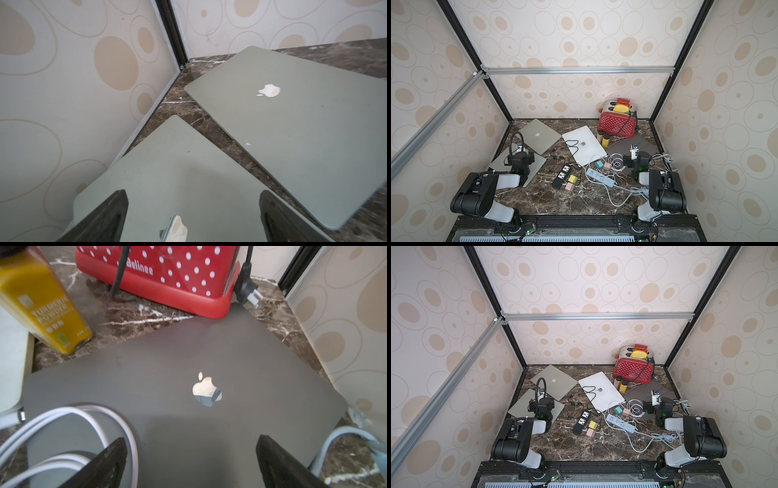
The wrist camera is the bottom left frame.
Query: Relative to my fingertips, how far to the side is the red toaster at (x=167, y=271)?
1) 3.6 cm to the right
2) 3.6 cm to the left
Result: 2
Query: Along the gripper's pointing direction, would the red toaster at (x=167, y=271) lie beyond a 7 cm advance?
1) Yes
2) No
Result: 1
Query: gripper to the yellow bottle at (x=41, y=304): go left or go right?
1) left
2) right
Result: 1
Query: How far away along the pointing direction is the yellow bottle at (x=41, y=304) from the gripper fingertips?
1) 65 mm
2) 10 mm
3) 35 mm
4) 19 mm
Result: 1
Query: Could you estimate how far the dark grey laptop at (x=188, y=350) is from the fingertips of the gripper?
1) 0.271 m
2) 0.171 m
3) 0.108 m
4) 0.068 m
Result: 3
